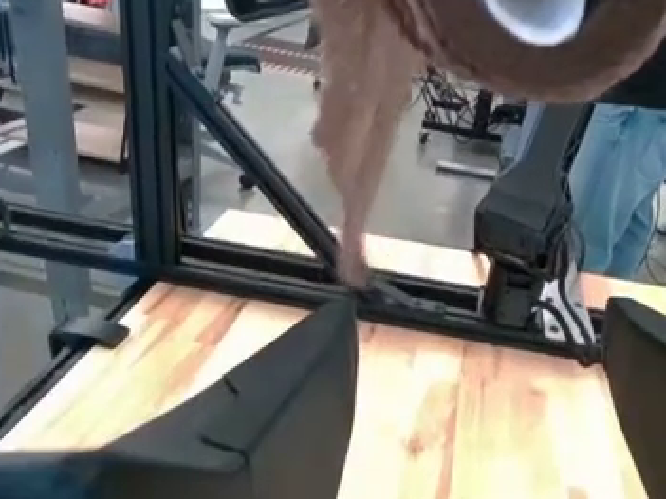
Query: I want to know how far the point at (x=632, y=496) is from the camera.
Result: That's 0.435 meters.
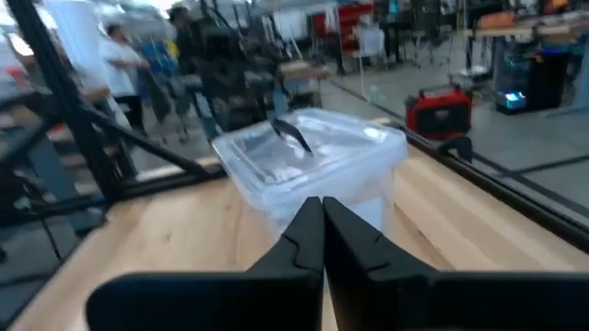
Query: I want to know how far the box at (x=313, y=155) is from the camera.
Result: That's 0.384 meters.
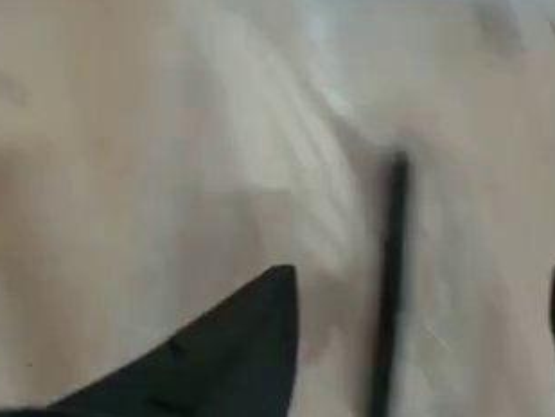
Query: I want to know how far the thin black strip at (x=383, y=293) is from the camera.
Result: That's 0.206 meters.
